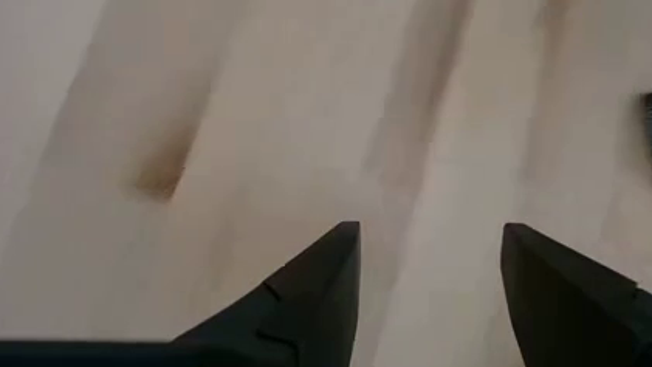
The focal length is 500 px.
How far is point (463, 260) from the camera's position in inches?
8.52

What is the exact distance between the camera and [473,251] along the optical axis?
21.7 cm

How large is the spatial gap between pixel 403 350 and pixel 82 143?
0.488ft

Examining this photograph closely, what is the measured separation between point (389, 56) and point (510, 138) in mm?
67

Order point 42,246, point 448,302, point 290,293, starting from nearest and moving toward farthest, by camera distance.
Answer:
point 290,293
point 42,246
point 448,302

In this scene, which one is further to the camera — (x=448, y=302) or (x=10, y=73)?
(x=448, y=302)

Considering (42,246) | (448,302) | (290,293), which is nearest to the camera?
(290,293)

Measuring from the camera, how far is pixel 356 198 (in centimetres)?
21.0

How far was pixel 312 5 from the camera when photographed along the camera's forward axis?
0.21m

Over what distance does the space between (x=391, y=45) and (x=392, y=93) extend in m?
0.02

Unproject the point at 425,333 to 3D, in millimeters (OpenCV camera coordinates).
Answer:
(42, 63, 212)

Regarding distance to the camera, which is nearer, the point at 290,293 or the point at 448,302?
the point at 290,293

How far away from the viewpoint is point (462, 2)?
0.726 ft

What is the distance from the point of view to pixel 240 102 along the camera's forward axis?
0.20 meters

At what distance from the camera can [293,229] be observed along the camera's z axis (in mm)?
206

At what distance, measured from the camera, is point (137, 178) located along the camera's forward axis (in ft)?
0.65

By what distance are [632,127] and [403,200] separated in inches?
4.99

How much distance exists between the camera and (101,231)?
19.5cm

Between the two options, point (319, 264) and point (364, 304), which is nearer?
point (319, 264)

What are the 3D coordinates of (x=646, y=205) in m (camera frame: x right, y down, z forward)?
(0.160, 0.011, 0.233)

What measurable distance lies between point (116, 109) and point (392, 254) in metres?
0.12

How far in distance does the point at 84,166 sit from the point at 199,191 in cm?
4.1

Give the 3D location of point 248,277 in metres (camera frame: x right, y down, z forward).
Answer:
(-0.029, 0.036, 0.202)
